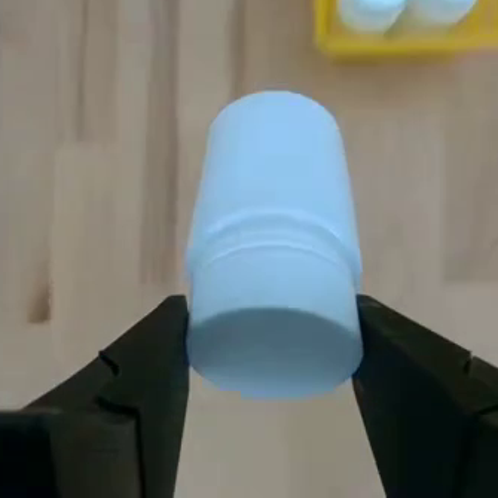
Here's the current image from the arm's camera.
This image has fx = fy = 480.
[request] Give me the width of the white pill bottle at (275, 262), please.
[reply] 36 millimeters
